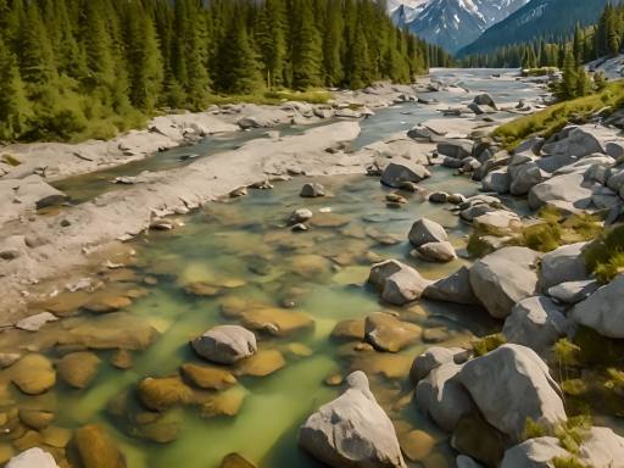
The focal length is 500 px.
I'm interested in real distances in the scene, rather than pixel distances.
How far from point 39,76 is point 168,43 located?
20736 mm

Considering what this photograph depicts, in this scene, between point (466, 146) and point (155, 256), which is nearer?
point (155, 256)

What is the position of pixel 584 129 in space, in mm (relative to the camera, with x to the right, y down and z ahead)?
(11959, -4593, 23025)

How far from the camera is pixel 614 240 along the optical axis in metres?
10.3

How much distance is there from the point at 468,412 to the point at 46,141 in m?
33.6

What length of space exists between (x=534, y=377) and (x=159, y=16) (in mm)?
75195

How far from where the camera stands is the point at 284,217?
19.4m

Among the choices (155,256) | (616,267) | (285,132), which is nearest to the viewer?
(616,267)

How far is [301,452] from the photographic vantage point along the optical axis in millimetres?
7482

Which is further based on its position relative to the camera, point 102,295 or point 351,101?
point 351,101

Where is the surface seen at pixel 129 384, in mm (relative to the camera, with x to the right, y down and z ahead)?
(-3394, 2802, 9194)

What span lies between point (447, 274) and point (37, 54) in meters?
41.7

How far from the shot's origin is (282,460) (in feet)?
24.3

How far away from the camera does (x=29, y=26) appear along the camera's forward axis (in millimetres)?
42189

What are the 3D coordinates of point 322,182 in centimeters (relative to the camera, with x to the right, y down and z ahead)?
(50, -263, 2563)

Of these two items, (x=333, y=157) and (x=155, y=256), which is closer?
(x=155, y=256)

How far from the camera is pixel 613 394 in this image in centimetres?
743

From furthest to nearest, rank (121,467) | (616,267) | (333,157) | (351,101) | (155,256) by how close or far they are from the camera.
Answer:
(351,101)
(333,157)
(155,256)
(616,267)
(121,467)

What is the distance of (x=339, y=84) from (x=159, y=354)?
72.8 m

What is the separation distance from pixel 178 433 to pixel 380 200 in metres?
15.4

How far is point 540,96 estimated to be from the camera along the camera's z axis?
212 feet

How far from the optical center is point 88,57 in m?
46.6

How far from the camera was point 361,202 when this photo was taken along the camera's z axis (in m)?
21.5
